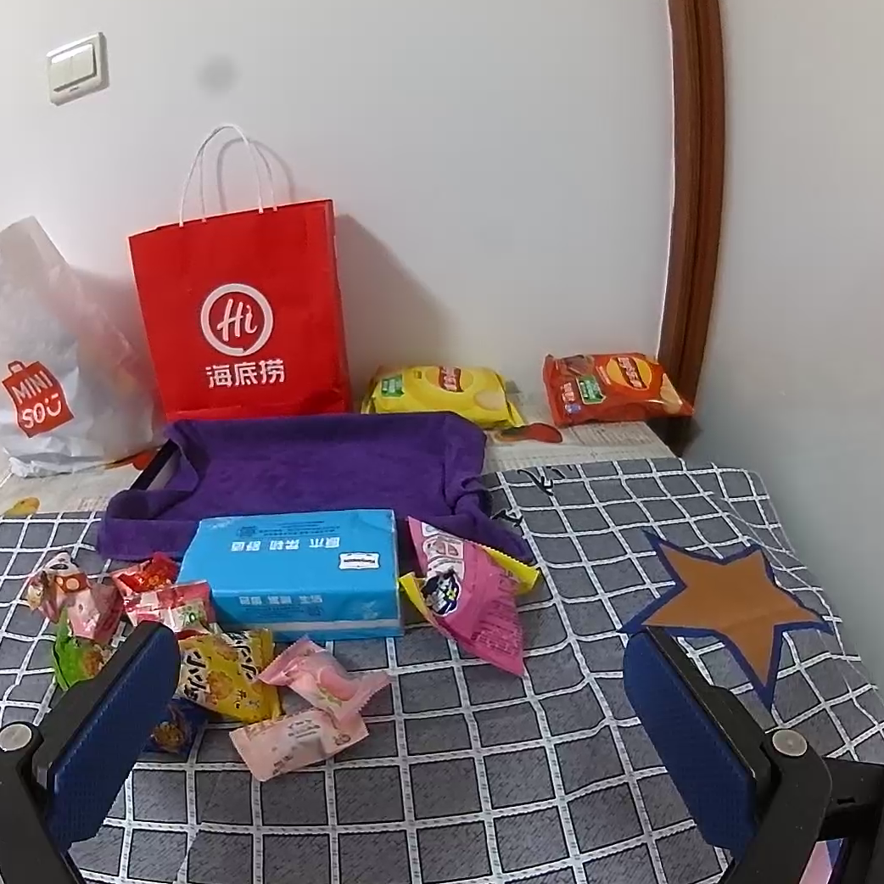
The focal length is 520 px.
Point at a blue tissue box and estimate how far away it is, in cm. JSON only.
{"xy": [318, 575], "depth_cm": 33.7}
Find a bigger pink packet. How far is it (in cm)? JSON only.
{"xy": [465, 595], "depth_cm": 32.1}
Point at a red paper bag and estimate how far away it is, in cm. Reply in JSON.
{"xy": [238, 296], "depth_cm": 52.9}
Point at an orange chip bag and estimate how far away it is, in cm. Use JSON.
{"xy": [615, 384], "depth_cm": 63.5}
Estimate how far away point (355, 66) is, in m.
0.477
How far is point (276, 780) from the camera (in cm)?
25.4
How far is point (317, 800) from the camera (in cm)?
24.9
